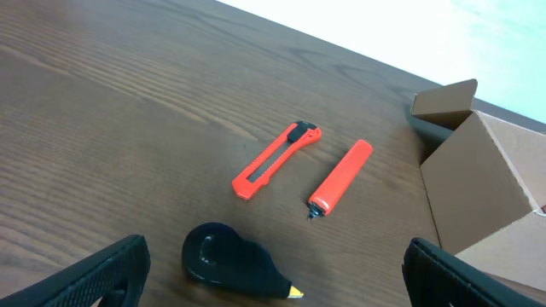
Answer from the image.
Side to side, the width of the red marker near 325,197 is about 2.1 centimeters.
